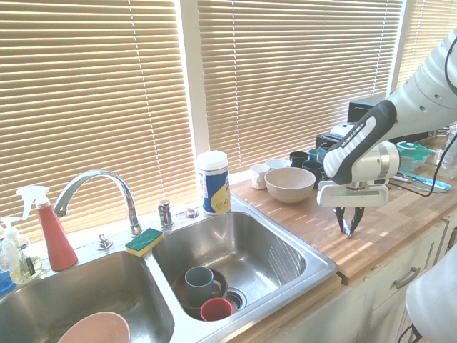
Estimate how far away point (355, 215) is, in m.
0.87
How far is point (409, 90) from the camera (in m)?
0.50
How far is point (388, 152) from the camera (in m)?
0.67
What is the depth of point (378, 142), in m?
0.56
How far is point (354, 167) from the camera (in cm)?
64.8
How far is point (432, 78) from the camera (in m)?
0.45
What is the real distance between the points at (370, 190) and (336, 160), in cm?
23.7
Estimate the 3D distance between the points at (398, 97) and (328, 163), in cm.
21.8
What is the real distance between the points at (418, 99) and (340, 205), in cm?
42.3
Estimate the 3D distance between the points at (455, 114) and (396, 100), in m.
0.09
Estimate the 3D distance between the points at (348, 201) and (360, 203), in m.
0.04
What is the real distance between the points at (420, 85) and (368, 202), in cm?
44.0
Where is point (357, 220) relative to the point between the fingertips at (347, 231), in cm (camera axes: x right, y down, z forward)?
1.8, -3.9, -3.0
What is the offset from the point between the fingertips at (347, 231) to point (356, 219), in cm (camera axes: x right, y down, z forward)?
1.5, -4.4, -3.2
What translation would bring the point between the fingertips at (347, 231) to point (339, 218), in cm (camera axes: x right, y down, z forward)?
-3.6, -4.5, -2.9
